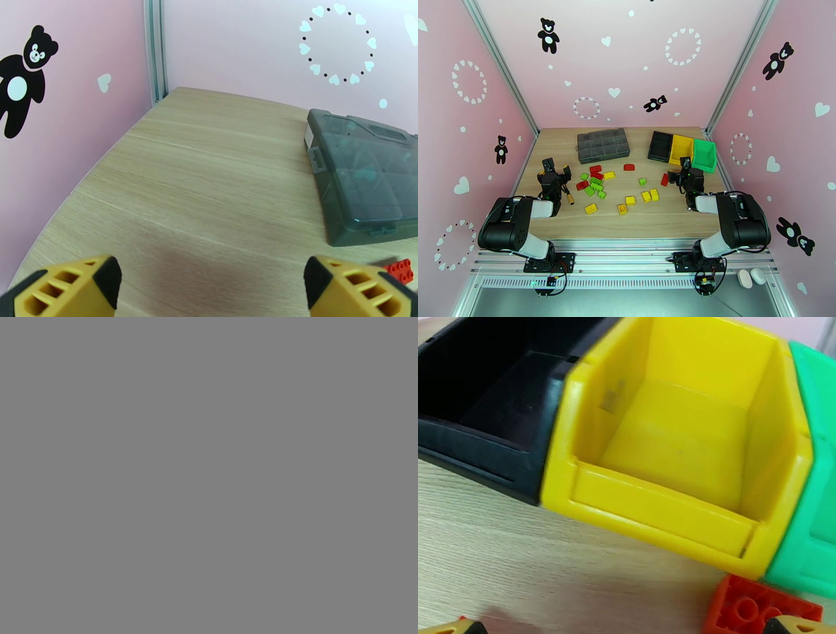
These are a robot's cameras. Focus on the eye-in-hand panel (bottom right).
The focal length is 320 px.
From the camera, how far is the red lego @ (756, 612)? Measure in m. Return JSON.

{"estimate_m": 0.141}

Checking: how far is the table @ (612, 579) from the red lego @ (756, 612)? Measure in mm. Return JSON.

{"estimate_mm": 80}

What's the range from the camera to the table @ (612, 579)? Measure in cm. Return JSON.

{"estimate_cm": 17.0}

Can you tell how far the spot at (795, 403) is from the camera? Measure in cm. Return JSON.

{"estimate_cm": 16.2}

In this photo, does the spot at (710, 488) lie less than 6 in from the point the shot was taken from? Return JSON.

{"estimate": false}

